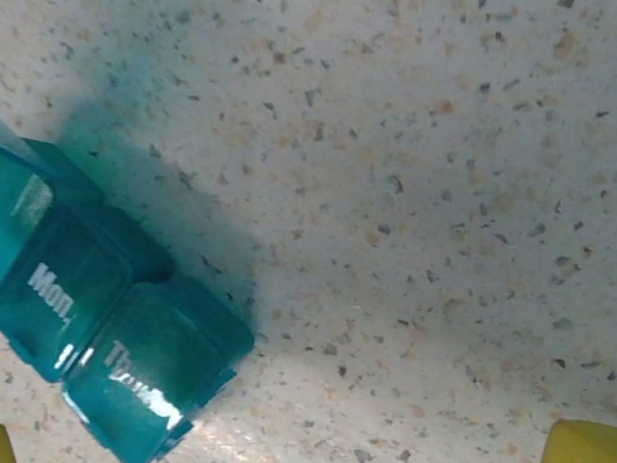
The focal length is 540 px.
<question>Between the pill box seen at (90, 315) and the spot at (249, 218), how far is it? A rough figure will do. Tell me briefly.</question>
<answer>approx 2 inches</answer>
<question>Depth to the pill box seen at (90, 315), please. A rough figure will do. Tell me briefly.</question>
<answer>Around 5 inches.</answer>
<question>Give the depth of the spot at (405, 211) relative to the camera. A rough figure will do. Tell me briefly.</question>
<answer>The camera is 5 inches from the spot at (405, 211).</answer>
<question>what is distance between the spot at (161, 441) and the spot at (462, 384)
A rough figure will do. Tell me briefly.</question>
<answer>Around 3 inches, point to point.</answer>
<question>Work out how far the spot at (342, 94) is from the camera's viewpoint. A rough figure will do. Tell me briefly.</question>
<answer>Estimated at 5 inches.</answer>
